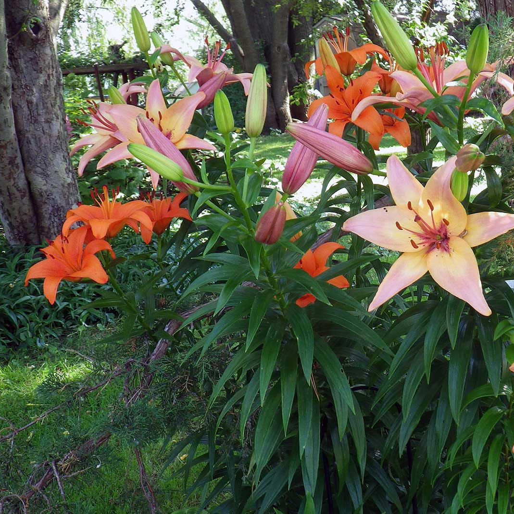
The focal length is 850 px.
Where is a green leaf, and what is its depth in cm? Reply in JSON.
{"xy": [302, 338], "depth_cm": 78.7}
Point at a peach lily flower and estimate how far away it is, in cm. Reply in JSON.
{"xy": [430, 234], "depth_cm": 70.7}
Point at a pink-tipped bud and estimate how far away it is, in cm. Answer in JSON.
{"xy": [303, 155], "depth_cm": 76.7}
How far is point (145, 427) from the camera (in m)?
0.895
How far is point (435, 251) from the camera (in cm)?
69.6
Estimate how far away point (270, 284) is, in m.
0.815
